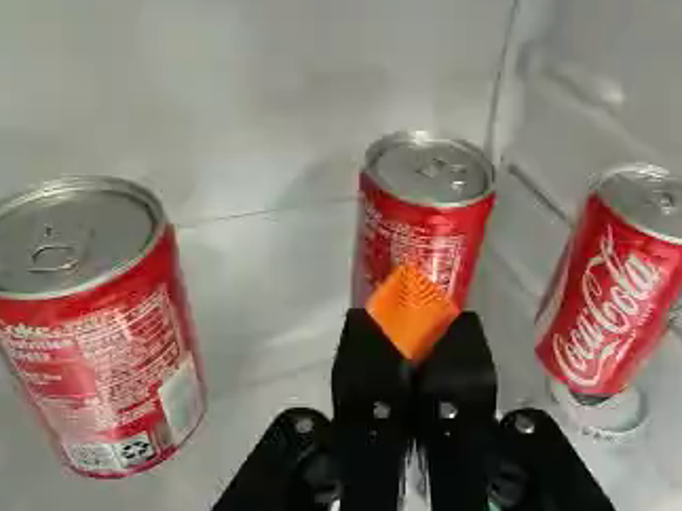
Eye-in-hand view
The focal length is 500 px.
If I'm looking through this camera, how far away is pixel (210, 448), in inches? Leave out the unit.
15
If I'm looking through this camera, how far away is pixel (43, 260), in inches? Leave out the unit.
6
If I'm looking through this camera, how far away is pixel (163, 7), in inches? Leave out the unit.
10
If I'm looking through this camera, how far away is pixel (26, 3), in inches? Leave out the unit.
10
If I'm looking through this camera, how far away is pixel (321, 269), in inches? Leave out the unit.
16
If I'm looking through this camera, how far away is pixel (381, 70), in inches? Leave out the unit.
13
